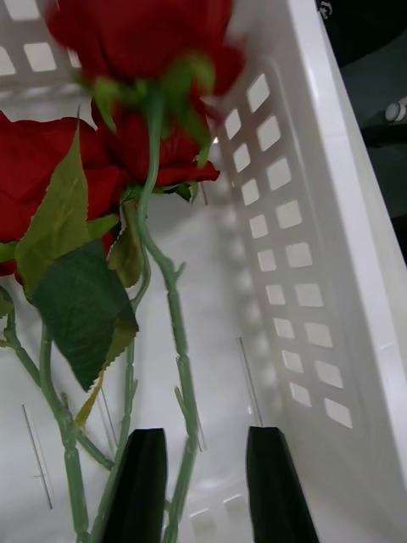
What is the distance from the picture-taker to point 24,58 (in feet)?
0.66

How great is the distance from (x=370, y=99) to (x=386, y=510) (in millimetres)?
1303

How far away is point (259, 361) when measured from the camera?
25.8 centimetres

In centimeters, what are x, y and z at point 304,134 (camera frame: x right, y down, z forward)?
(5.5, -7.2, 17.2)

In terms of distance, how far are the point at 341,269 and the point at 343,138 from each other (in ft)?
0.21

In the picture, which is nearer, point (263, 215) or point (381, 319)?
point (381, 319)

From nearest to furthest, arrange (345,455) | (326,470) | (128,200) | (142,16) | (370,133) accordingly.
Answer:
(142,16), (128,200), (345,455), (326,470), (370,133)

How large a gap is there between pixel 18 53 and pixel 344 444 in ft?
1.02

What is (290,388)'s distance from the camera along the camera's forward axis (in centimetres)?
25.0

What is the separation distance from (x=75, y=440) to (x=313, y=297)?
18.3cm

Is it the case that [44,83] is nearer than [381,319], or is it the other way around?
[381,319]

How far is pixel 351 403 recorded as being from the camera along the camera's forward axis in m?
0.19

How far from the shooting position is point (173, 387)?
24.1 cm

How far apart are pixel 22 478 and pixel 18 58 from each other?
26.8 centimetres

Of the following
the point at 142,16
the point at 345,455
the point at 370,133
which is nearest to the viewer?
the point at 142,16

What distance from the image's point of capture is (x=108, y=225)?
0.542 ft

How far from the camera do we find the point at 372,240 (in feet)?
0.55

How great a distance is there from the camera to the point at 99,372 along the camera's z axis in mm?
112

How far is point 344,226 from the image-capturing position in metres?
0.16

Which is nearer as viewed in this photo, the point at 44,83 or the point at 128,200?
the point at 128,200

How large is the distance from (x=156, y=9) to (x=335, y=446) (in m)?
0.26

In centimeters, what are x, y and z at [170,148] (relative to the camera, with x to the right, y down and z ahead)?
(-1.6, -6.7, 17.9)

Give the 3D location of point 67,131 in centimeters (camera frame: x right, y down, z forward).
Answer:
(-6.3, -6.7, 15.8)
